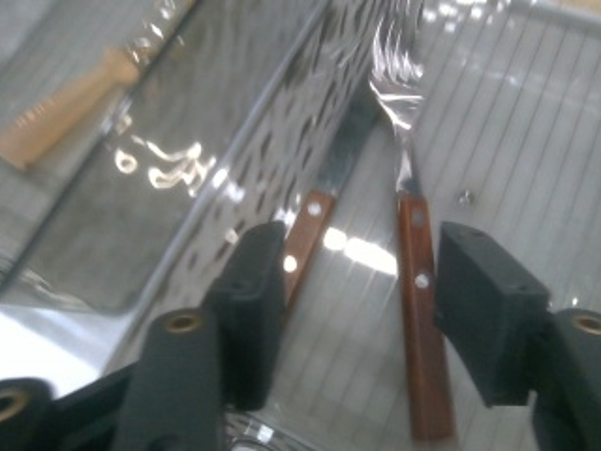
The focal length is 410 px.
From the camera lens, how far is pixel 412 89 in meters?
0.212

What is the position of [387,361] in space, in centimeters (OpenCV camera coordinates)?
(3.8, 5.9, 17.5)

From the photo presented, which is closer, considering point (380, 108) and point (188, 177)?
point (188, 177)

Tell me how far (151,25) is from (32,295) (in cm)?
17.5

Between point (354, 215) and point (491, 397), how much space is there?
127mm

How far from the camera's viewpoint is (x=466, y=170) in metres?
0.196

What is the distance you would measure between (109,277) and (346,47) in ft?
0.449

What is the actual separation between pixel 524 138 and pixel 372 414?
150mm

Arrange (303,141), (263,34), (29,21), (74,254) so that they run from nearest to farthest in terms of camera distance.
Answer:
(74,254)
(303,141)
(263,34)
(29,21)

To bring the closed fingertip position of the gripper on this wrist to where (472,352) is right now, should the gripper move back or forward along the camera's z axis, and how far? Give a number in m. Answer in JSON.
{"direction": "back", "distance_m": 0.029}

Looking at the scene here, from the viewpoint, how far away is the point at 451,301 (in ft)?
0.301

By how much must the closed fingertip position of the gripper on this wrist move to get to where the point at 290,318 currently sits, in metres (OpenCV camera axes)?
(-0.020, 0.035, 0.074)

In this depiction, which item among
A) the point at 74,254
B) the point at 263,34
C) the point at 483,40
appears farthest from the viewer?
the point at 483,40

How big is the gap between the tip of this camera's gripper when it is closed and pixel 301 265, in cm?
7.5

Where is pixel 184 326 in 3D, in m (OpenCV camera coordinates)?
(-0.019, 0.017, 0.070)

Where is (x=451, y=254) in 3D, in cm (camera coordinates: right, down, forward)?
(3.5, 0.7, 9.1)

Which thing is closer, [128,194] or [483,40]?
[128,194]

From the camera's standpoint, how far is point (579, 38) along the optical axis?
0.209m

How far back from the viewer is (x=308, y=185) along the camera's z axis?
0.649 ft

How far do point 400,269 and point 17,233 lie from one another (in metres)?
0.192

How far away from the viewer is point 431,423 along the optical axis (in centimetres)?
14.9

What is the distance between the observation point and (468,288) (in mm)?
83

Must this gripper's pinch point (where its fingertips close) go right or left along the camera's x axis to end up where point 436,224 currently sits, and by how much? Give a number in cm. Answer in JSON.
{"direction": "right", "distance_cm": 4.9}

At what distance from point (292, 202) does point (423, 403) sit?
10.2 cm

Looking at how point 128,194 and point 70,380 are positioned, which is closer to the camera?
point 128,194

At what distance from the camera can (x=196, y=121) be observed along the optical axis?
0.176 m

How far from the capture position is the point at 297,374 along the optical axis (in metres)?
0.178
